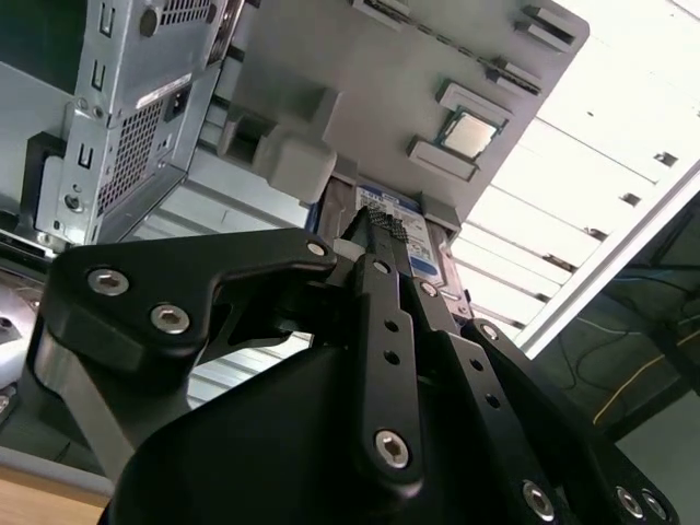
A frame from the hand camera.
the spot at (689, 348) distance to camera (cm) = 136.2
the spot at (470, 107) range from camera (cm) = 32.3
depth at the spot at (560, 412) (cm) = 9.6
camera range to the spot at (342, 256) (cm) = 13.0
range to the spot at (378, 415) (cm) = 6.8
closest between the spot at (579, 142) and the spot at (689, 308) = spot at (579, 142)
